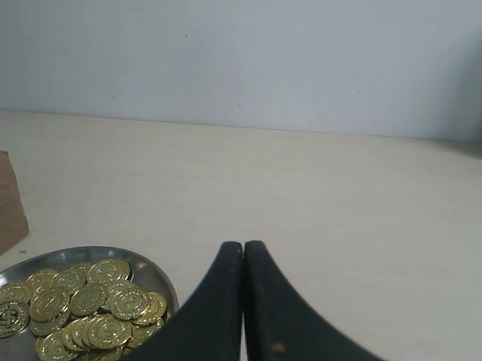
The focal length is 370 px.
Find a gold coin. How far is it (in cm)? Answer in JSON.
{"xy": [129, 304], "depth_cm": 32.8}
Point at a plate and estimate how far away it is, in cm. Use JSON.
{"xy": [56, 259], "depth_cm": 37.8}
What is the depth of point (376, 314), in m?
0.34
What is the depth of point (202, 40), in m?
0.63
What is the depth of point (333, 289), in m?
0.37
